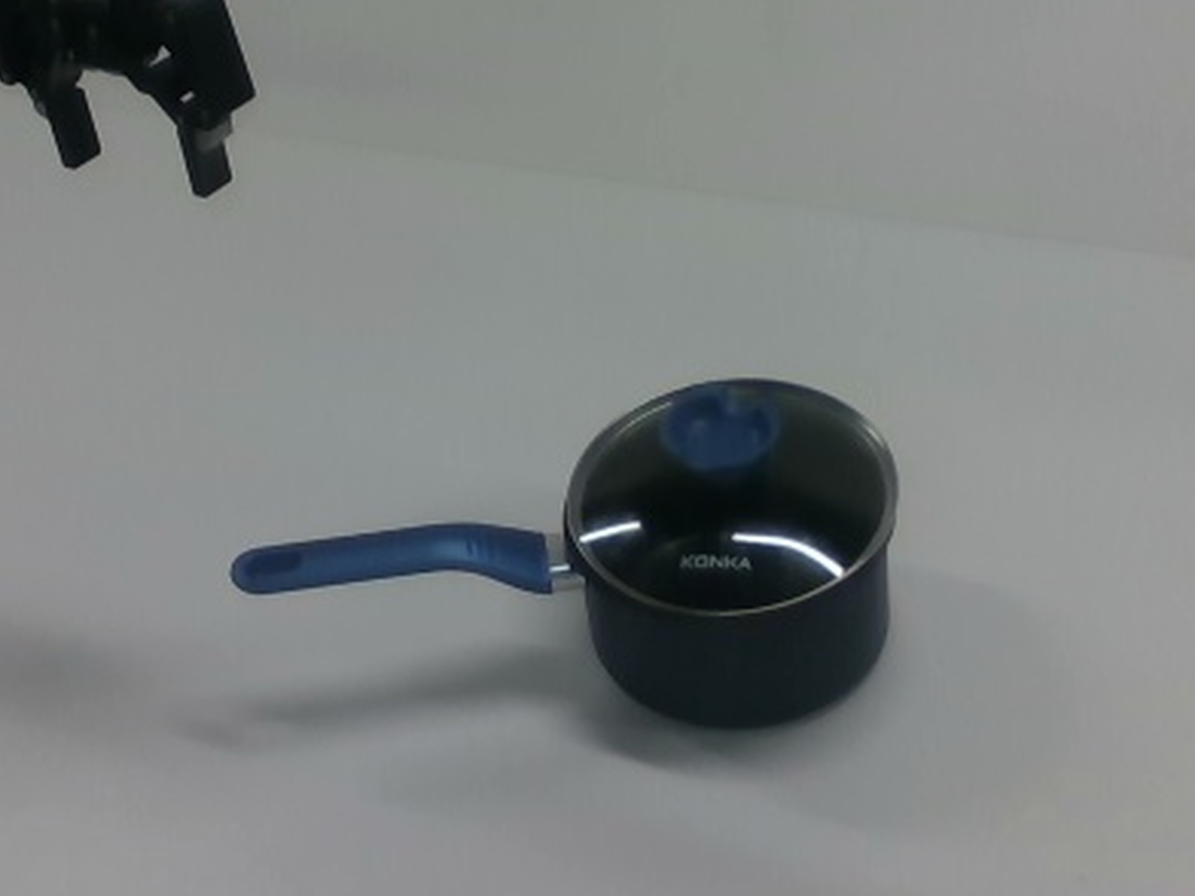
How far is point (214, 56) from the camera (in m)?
0.84
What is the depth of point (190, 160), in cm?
87.6
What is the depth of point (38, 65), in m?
0.90
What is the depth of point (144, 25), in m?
0.85
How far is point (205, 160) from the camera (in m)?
0.88
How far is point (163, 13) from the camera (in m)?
0.83
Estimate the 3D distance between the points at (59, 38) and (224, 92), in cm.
8.8
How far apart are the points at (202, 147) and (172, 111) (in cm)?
2.3
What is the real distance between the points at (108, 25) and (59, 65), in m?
0.06
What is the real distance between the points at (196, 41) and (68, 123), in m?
0.13
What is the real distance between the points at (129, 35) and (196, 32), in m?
0.04
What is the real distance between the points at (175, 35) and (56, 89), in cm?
11.6
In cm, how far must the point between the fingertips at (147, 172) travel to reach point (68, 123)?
5.0
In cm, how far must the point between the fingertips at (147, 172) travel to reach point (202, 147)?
5.9
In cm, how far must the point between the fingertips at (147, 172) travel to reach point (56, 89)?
6.2
